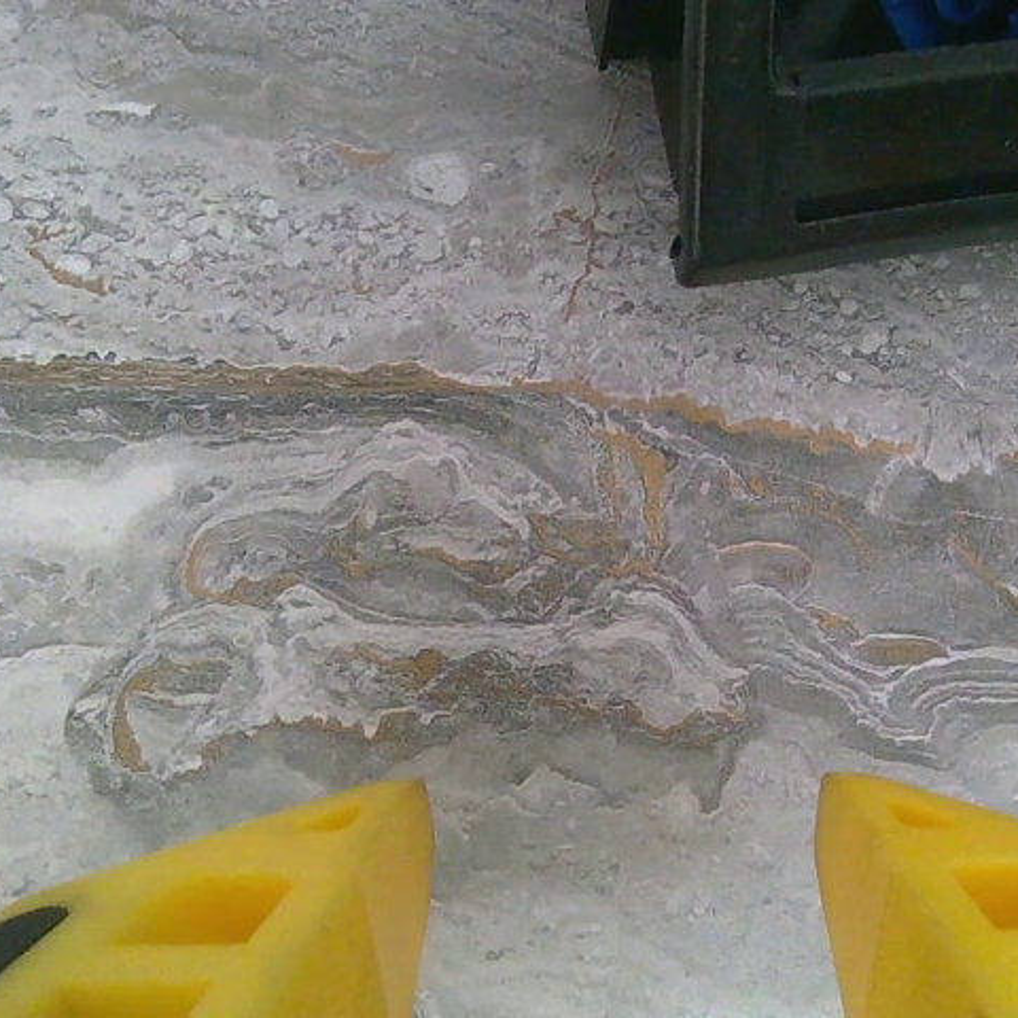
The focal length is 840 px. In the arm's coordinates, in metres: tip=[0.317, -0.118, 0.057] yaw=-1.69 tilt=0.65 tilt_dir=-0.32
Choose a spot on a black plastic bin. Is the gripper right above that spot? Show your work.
Black plastic bin: pixel (938, 128)
Going straight down, the gripper lands at: (582, 778)
Offset right in the image ≈ 0.045 m
Offset up in the image ≈ 0.090 m
Image right, in the arm's axes = (cos(yaw), sin(yaw)) = (cos(-1.69), sin(-1.69)) = (-0.119, -0.993)
Image up, in the arm's axes = (-sin(yaw), cos(yaw)) = (0.993, -0.119)
Move = offset right × image right + offset up × image up = 0.045 × (-0.119, -0.993) + 0.090 × (0.993, -0.119) = (0.084, -0.055) m
Goal = tip + move = (0.317, -0.118) + (0.084, -0.055) = (0.401, -0.173) m
Distance to move = √(0.084² + (-0.055)²) = 0.100 m
Lined up (within 0.02 m)? 0.100 ≥ 0.02, so no
